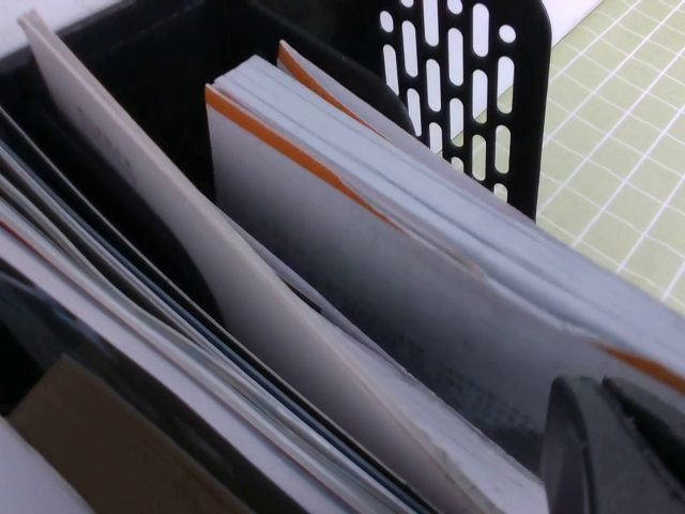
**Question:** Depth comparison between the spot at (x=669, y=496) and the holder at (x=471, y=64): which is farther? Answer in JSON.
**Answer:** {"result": "holder at (x=471, y=64)"}

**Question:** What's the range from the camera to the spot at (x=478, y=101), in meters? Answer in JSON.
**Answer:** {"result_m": 0.300}

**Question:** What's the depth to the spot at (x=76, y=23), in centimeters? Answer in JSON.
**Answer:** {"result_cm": 21.0}

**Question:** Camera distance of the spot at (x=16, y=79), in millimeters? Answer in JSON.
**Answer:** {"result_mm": 199}

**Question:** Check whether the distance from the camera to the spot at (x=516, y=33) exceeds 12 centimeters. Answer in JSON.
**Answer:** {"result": true}

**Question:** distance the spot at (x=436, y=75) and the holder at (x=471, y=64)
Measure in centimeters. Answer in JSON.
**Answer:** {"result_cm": 2.2}

